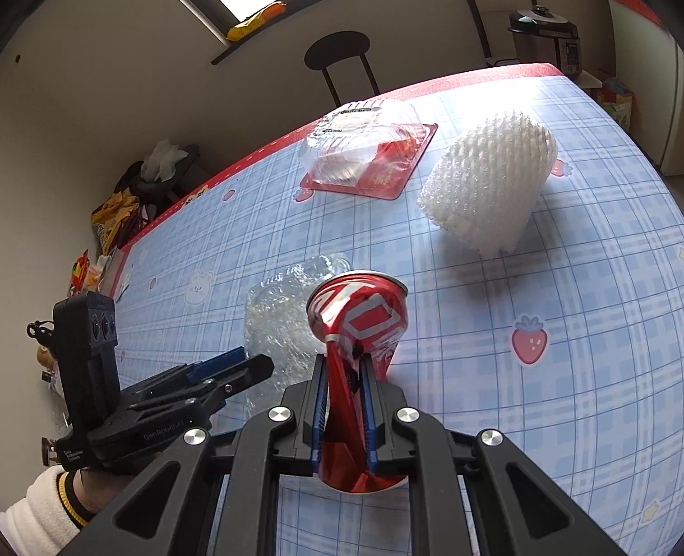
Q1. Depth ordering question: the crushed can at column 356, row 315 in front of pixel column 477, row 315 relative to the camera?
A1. Yep.

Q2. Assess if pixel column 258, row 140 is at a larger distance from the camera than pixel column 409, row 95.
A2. Yep.

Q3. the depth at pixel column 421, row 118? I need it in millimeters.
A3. 285

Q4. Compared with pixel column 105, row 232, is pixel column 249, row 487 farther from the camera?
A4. Nope.

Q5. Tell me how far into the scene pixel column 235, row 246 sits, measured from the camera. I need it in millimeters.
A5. 336

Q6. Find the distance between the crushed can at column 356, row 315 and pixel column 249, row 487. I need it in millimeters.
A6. 68

